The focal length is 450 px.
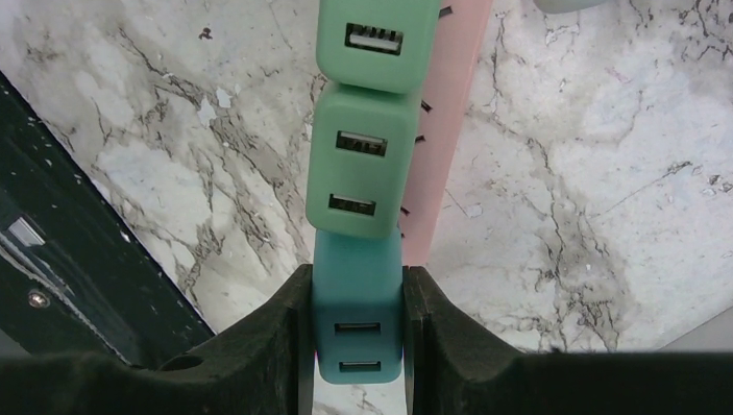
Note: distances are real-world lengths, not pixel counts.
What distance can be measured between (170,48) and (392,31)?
11.9 centimetres

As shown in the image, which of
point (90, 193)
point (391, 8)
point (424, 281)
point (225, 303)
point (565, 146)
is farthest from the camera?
point (225, 303)

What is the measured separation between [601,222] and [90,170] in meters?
0.235

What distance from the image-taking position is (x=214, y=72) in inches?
7.23

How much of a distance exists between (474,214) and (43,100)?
0.637 feet

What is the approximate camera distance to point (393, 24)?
96mm

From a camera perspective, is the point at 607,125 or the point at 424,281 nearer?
the point at 424,281

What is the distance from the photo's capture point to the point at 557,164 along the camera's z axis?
185mm

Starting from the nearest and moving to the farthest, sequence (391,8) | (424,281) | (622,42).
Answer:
(391,8)
(424,281)
(622,42)

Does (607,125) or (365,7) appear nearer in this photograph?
(365,7)

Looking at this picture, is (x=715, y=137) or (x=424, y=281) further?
(x=715, y=137)

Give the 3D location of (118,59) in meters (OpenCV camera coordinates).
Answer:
(-0.100, -0.059, 0.186)

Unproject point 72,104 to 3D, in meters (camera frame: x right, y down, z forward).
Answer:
(-0.126, -0.044, 0.198)

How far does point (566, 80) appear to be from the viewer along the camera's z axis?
0.551 feet

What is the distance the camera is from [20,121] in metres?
0.207

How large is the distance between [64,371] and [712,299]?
0.861 ft

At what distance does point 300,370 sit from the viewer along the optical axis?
92 mm

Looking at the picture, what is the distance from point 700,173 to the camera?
180 mm

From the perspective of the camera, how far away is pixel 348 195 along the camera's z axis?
0.119 meters

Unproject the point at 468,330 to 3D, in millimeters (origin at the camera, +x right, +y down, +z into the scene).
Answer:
(20, 24, 88)

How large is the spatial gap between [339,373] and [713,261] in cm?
18.3

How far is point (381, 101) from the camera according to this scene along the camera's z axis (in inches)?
4.21

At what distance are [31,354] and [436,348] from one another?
312 millimetres
